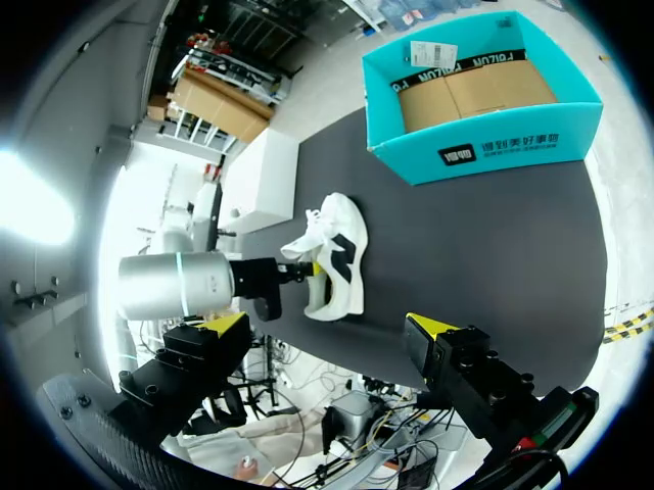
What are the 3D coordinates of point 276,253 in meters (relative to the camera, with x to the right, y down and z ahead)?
(-0.177, 0.048, 0.736)

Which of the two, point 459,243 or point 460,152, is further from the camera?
point 459,243

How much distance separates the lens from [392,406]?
0.89m

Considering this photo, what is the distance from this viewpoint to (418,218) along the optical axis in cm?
39.6

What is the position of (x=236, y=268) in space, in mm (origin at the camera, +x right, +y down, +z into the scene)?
(-141, 45, 312)

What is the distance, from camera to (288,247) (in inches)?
16.26

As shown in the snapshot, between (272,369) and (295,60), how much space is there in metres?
4.91

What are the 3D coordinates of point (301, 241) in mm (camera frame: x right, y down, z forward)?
(-50, 3, 422)

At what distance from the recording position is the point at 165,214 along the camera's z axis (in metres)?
3.13

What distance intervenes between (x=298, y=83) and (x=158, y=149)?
364.7 centimetres

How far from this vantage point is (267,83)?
277.0 centimetres

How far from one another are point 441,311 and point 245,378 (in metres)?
2.10

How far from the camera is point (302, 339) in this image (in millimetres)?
574

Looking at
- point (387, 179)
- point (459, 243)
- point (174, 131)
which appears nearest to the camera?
point (459, 243)

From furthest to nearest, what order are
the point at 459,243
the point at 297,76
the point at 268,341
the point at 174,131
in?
the point at 174,131 → the point at 297,76 → the point at 268,341 → the point at 459,243

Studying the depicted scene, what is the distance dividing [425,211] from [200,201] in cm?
184.5

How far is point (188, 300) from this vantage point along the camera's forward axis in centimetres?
24.3

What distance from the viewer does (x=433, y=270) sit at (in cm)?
35.8

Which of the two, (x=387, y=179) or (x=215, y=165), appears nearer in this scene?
(x=387, y=179)

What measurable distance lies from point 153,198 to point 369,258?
5062 mm

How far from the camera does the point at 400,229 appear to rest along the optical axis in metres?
0.42

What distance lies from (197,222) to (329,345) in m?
1.87
